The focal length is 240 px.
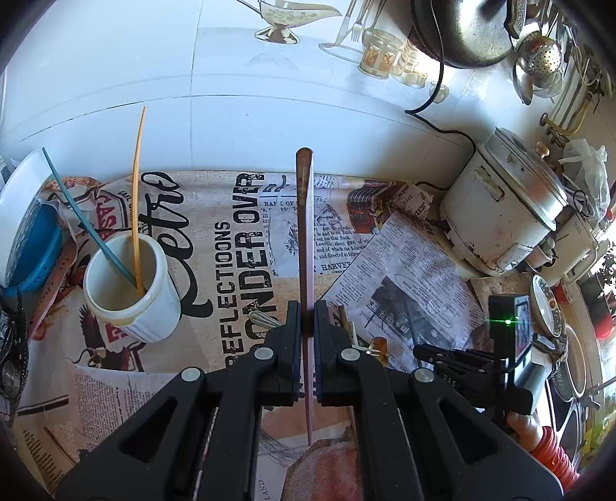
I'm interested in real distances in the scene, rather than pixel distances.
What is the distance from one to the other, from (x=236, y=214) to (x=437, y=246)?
15.52 inches

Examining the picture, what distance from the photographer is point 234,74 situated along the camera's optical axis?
0.226m

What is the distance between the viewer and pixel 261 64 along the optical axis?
0.738ft

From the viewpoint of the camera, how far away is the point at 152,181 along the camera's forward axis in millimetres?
273

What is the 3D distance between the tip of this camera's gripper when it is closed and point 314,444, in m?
0.186

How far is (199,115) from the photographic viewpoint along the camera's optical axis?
257 mm

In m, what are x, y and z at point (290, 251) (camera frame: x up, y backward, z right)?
(-0.005, -0.339, -0.026)

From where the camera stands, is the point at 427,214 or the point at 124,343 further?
the point at 427,214

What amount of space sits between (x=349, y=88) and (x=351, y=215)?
0.223 metres

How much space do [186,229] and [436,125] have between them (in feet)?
1.554

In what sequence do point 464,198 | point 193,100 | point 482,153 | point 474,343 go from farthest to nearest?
1. point 464,198
2. point 482,153
3. point 474,343
4. point 193,100

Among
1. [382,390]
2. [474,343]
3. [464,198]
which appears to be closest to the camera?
[382,390]

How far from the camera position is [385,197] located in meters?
0.472

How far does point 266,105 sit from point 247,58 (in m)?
0.077

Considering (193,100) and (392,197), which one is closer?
(193,100)

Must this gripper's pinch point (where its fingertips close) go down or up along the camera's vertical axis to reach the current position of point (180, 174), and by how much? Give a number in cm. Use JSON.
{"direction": "up", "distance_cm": 14.0}

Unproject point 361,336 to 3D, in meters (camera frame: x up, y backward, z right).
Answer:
(-0.113, -0.285, 0.068)

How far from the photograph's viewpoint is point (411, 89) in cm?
29.3

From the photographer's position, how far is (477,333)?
0.324 metres

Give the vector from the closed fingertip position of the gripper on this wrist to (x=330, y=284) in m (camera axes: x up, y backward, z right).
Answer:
(-0.015, -0.192, 0.030)

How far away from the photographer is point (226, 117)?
274 millimetres

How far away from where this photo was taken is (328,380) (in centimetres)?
7.0

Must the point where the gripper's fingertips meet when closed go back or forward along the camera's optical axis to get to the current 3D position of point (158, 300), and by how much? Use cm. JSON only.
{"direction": "forward", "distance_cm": 3.8}

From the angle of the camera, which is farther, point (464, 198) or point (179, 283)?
point (464, 198)

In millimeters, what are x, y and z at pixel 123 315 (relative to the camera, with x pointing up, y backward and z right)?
(-53, -139, -147)

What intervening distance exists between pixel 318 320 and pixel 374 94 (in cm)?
34.3

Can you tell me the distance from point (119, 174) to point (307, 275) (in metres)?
0.361
